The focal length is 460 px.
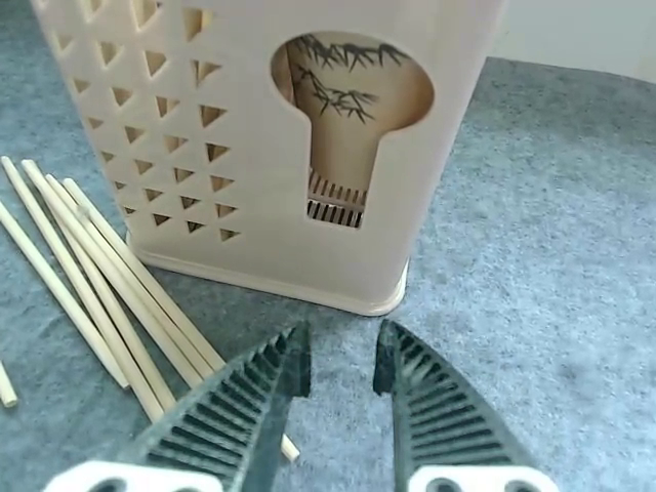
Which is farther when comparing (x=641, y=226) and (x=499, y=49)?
(x=499, y=49)

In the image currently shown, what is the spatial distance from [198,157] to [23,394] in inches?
4.65

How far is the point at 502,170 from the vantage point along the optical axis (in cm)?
30.8

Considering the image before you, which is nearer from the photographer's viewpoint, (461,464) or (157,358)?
(461,464)

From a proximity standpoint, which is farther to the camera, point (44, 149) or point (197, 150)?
point (44, 149)

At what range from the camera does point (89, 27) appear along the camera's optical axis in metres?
0.15

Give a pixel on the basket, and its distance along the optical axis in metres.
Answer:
(257, 133), 0.160 metres

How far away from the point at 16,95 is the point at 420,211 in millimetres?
292

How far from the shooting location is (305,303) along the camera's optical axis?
225 millimetres

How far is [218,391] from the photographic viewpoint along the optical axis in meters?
0.10

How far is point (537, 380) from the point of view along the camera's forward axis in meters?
0.21

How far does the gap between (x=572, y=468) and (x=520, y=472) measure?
0.14 meters

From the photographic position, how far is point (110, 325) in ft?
0.67

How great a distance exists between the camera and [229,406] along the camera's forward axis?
9.4 centimetres

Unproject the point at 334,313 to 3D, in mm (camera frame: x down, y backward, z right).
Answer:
(32, -224, -3)

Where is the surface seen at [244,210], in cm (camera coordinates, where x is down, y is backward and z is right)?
(-1.5, -19.3, -4.0)

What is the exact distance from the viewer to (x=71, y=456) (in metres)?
0.17

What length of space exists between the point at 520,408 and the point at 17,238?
24.9 centimetres
